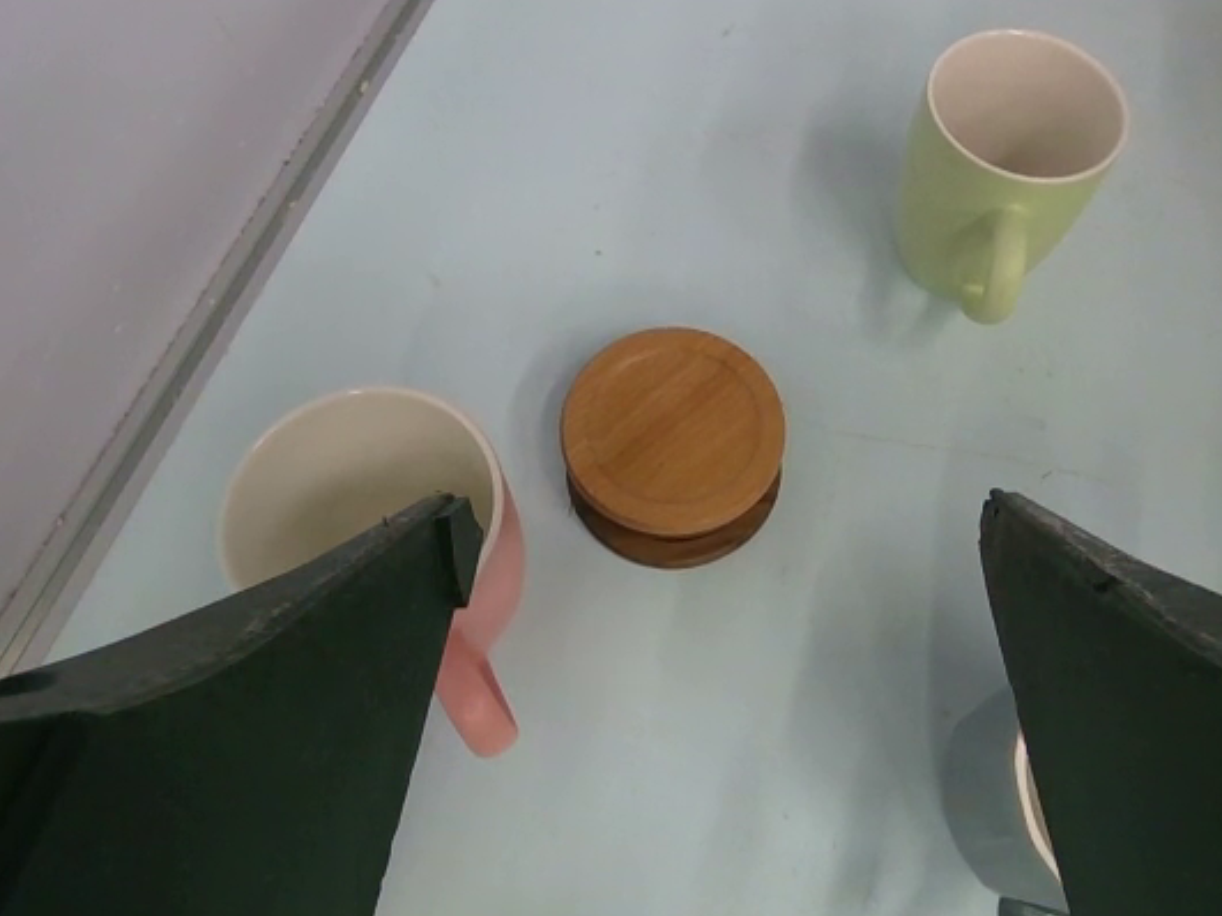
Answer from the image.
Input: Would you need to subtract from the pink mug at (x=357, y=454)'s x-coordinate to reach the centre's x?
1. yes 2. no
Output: 2
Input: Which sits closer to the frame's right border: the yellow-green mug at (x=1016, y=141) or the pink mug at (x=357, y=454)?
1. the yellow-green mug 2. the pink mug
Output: 1
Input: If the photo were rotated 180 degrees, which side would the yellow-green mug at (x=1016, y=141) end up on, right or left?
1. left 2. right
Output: 1
